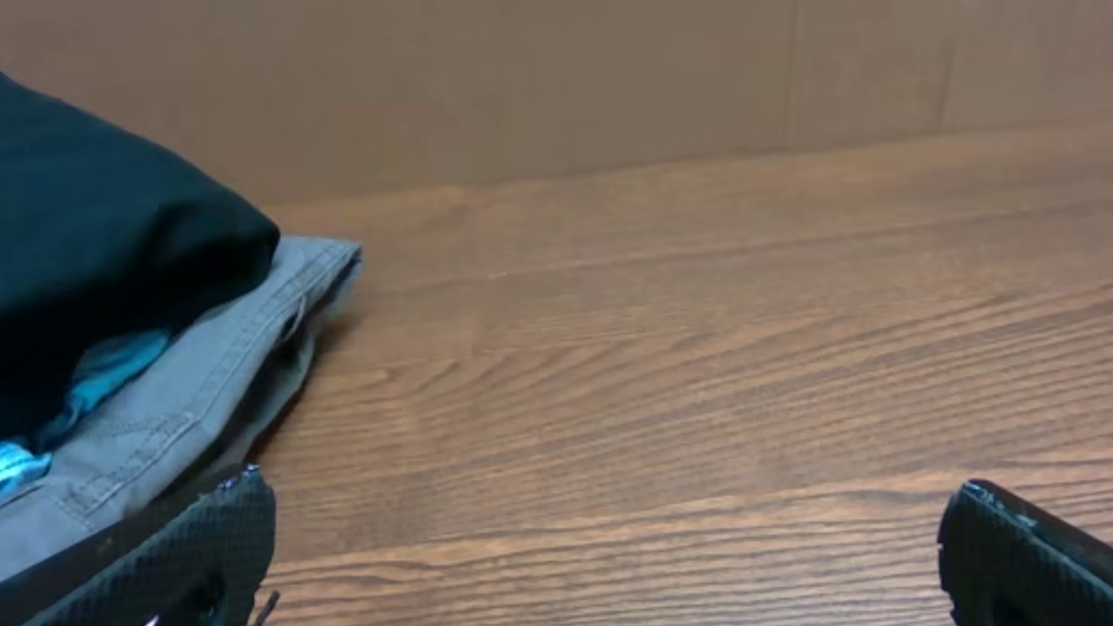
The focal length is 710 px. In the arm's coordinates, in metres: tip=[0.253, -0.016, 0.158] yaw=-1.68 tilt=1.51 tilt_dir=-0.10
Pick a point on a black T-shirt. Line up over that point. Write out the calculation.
Black T-shirt: at (46, 255)
Going straight down, the gripper lands: below the picture
Offset right in the picture: about -0.210 m
Offset up in the picture: about 0.155 m
Picture right, in the arm's axes = (cos(yaw), sin(yaw)) = (cos(-1.68), sin(-1.68)) = (-0.109, -0.994)
Picture up, in the arm's axes = (-sin(yaw), cos(yaw)) = (0.994, -0.109)
Move = offset right * picture right + offset up * picture up = -0.210 * (-0.109, -0.994) + 0.155 * (0.994, -0.109) = (0.177, 0.192) m
Goal = tip + move = (0.253, -0.016) + (0.177, 0.192) = (0.430, 0.176) m
Distance to move = sqrt(0.177^2 + 0.192^2) = 0.261 m
Lined up before moving (within 0.02 m)? 0.261 >= 0.02, so no
